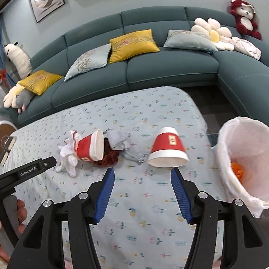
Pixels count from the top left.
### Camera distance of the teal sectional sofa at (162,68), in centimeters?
76.8 centimeters

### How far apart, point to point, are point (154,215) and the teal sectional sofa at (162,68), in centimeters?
83.3 centimeters

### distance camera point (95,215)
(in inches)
2.5 inches

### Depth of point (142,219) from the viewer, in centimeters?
21.3 centimeters

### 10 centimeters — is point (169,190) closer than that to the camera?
No

